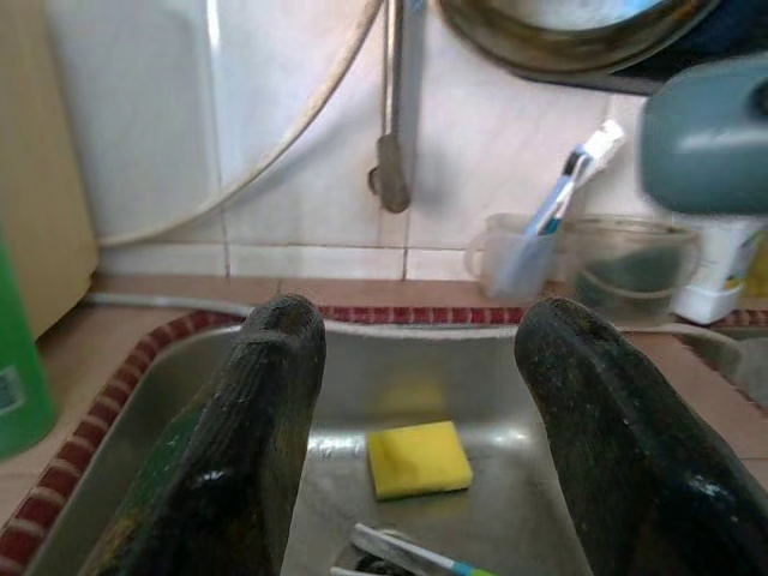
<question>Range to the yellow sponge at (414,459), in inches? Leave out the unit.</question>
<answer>18.4</answer>
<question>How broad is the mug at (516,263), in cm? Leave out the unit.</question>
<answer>8.3</answer>
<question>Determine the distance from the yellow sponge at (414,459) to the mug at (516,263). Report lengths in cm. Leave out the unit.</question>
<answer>21.6</answer>
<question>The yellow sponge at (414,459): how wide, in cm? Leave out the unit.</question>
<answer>6.5</answer>
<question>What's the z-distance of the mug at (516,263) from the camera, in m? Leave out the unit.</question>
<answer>0.469</answer>
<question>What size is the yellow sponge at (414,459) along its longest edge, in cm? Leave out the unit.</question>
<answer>9.4</answer>
